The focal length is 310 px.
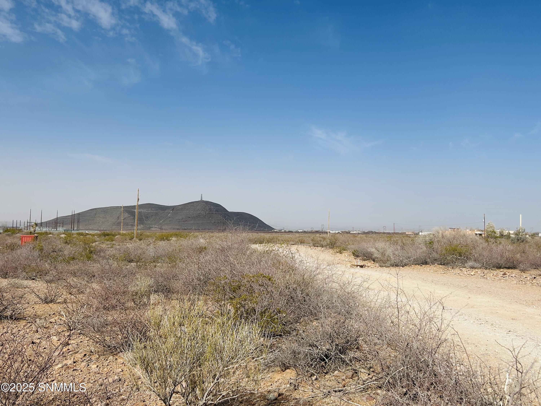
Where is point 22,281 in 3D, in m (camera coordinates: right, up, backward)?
(-7.34, -2.33, -9.27)

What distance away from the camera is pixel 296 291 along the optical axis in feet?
19.1

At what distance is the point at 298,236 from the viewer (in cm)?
4366

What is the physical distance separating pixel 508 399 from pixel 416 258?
549 inches

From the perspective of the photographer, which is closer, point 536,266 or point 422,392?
point 422,392

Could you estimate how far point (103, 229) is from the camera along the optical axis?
75.1 metres

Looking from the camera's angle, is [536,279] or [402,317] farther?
[536,279]

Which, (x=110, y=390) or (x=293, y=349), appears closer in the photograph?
(x=110, y=390)

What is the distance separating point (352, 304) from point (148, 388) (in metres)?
3.13

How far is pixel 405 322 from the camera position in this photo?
411 centimetres

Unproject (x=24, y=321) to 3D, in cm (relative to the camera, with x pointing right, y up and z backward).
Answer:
(-465, -224, -591)

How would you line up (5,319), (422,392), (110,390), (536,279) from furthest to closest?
(536,279) → (5,319) → (110,390) → (422,392)

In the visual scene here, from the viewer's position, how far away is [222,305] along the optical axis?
19.5 feet

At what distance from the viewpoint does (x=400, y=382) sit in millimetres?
3262

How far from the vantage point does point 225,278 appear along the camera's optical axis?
6.52 m

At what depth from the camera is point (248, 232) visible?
38.0ft

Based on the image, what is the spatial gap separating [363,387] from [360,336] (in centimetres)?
70

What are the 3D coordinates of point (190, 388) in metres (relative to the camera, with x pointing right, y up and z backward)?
(-0.79, -1.84, -3.11)

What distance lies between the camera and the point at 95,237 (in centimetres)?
3250

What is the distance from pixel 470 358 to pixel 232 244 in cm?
684

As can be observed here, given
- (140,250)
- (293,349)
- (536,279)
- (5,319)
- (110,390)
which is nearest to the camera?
(110,390)

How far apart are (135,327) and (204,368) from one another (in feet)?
7.18

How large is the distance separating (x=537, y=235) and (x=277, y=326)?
4424 centimetres
